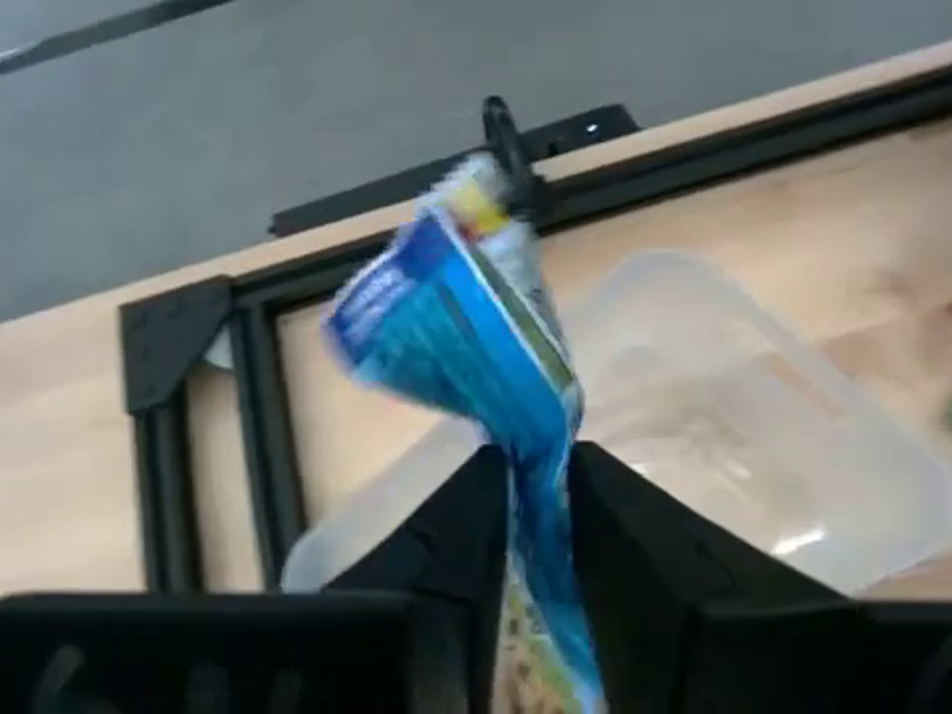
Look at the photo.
In the left-right direction, the bright blue granola bar at (449, 318) is displaced from the claw by 15 mm to the left.
The photo places the bright blue granola bar at (449, 318) at a depth of 91 mm.
